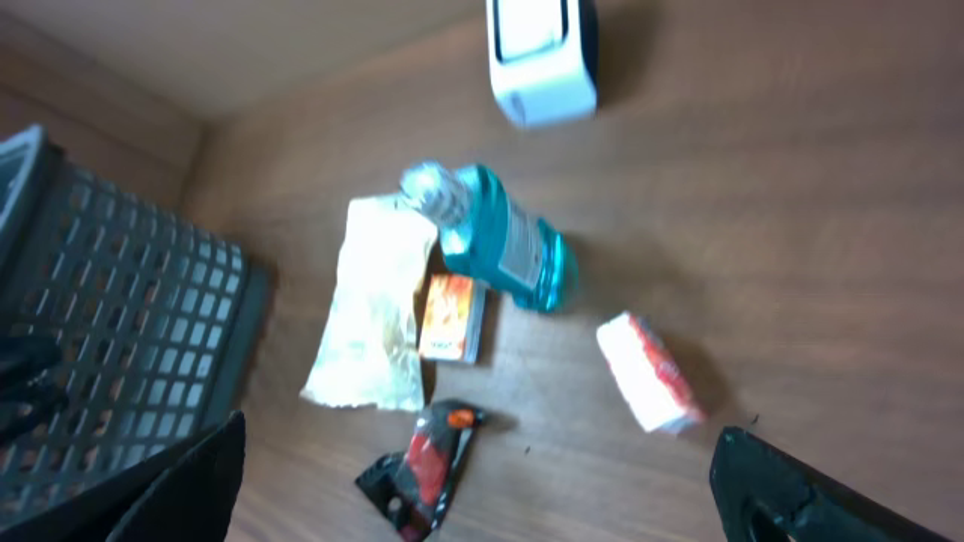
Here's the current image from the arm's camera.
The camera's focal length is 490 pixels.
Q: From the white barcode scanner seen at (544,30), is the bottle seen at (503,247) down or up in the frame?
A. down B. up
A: A. down
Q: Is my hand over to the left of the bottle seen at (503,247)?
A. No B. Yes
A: B. Yes
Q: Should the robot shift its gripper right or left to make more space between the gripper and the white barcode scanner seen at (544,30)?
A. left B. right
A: A. left
